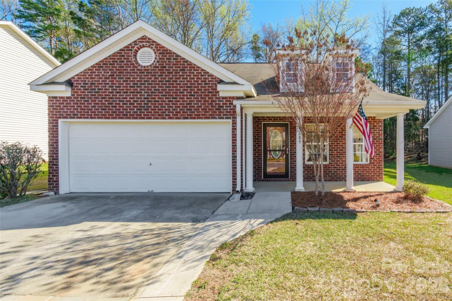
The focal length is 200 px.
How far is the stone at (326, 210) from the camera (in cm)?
462.0
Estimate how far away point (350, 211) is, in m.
4.510
